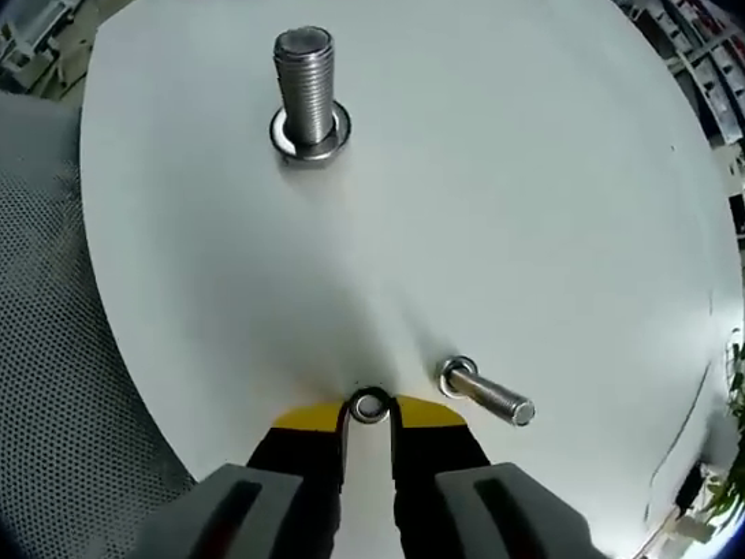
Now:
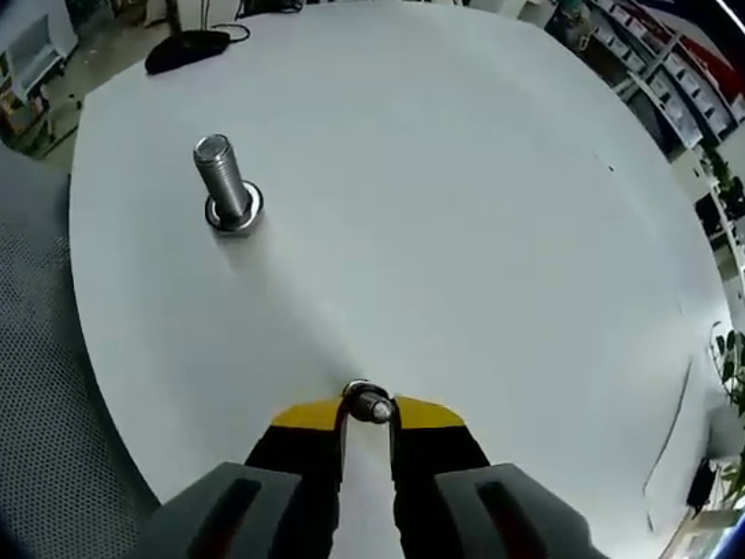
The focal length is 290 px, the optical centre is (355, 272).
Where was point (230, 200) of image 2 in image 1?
[312, 120]
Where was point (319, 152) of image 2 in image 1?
[405, 75]
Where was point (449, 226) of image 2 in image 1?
[547, 182]
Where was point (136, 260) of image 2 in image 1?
[166, 200]
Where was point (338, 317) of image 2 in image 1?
[438, 278]
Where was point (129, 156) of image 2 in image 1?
[153, 76]
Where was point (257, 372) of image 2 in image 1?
[338, 345]
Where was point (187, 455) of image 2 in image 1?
[243, 444]
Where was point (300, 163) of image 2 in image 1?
[384, 85]
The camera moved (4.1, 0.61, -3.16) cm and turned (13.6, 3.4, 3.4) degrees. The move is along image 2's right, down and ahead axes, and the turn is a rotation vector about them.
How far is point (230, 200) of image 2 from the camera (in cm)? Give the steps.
Match in image 1: (312, 120)
Lens distortion: too large to triangulate
Estimated depth: about 13.9 cm
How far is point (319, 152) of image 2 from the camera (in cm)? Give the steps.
Match in image 1: (405, 75)
Lens distortion: too large to triangulate
Estimated depth: about 19.6 cm
